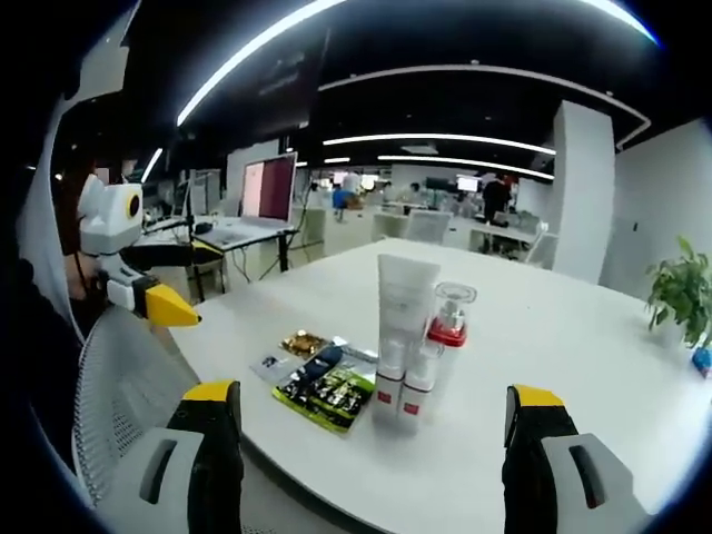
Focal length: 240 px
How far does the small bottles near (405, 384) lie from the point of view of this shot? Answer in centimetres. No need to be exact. 20 centimetres.
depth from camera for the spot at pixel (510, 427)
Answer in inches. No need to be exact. 3 inches.
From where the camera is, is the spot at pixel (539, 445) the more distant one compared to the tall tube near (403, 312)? No.
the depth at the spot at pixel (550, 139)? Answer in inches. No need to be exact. 114 inches.
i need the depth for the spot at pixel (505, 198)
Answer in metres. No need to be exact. 3.40 metres.
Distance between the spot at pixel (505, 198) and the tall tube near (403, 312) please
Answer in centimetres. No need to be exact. 416 centimetres.
